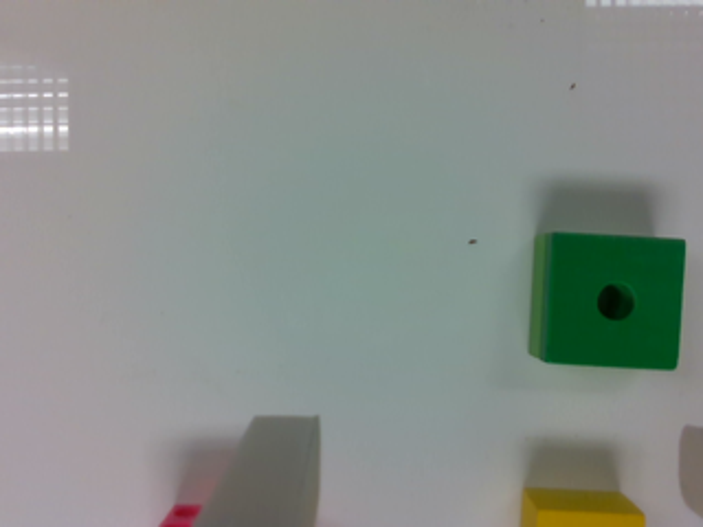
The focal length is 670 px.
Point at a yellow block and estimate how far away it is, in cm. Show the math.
Location: (581, 508)
Edge pixels: (521, 507), (635, 507)
Size in pixels = 635 - 521 = 114 px
Actual size ≈ 5.1 cm
Depth = focal length × actual size / size in pixels = 670 × 5.1 / 114 = 30.0 cm
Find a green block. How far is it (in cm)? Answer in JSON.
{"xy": [607, 299], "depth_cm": 31.9}
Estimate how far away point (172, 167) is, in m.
0.331
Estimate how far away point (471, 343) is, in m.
0.332
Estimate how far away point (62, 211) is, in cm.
33.1
